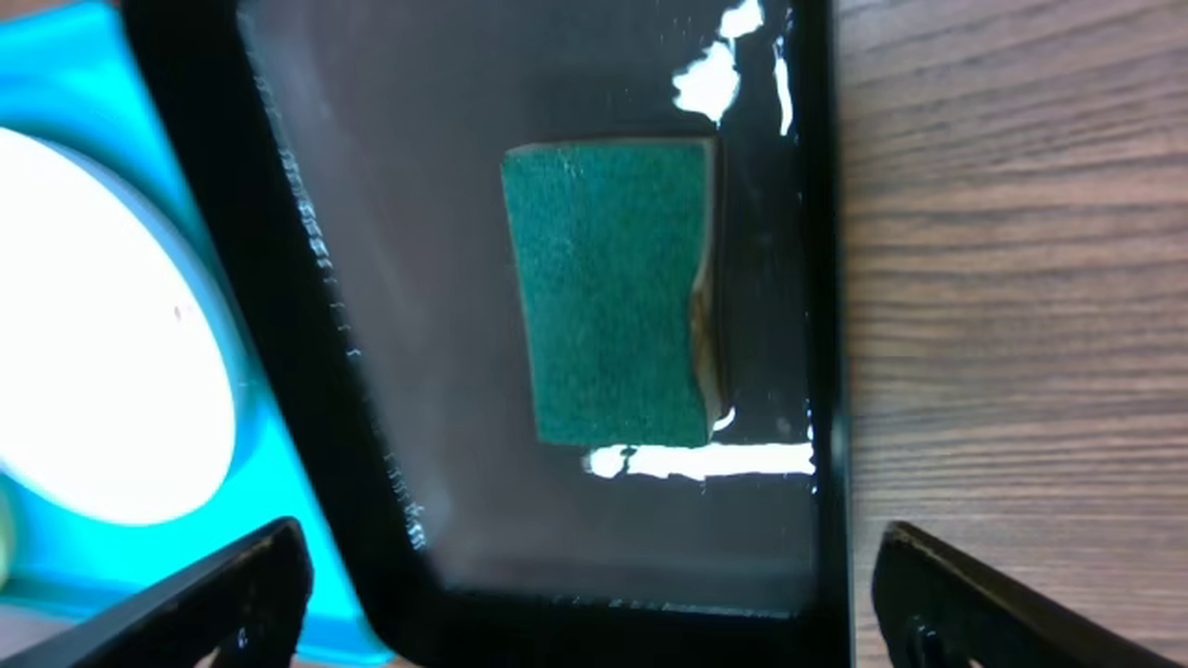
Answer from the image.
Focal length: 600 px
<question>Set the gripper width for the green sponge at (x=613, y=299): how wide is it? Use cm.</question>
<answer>I'd estimate 4.9 centimeters.</answer>
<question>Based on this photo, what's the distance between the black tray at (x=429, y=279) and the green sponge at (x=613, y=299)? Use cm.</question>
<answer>approx 7.8 centimeters</answer>
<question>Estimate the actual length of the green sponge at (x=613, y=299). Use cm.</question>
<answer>It comes to about 9.1 centimeters.</answer>
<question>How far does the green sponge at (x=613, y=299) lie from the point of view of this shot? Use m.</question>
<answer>I'd say 0.172 meters.</answer>
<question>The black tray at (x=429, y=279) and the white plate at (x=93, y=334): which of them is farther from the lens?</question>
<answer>The white plate is more distant.</answer>
